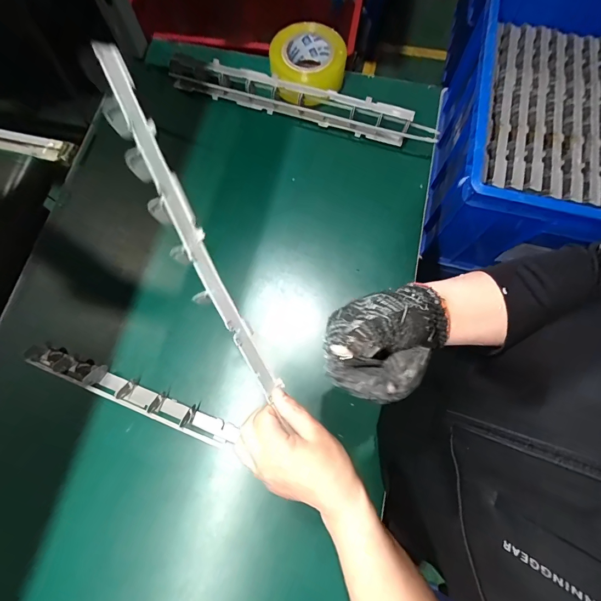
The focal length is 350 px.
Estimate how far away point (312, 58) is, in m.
0.571
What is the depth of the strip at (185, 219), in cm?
32.5
